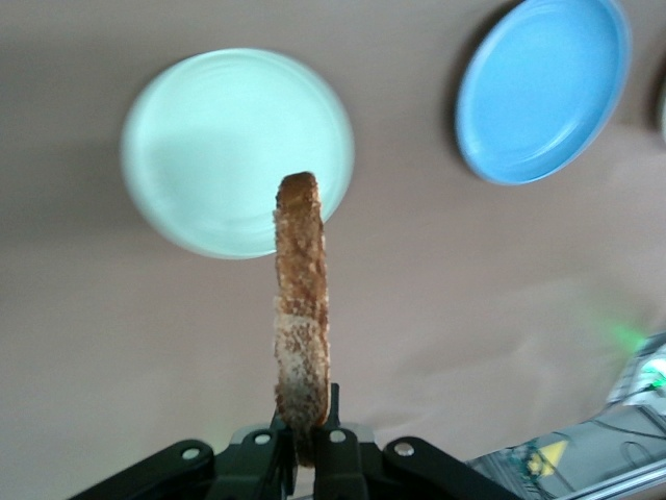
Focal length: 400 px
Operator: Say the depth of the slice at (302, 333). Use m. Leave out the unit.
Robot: 0.124
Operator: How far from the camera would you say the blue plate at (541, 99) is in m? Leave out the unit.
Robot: 0.454
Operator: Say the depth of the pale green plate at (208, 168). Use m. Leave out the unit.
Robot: 0.386
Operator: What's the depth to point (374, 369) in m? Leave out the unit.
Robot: 0.630
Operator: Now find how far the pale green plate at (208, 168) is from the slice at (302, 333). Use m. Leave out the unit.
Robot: 0.304
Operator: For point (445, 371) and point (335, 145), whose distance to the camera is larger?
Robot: point (445, 371)
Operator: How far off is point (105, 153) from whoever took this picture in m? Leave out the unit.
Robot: 0.360
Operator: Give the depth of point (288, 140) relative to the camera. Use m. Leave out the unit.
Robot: 0.394
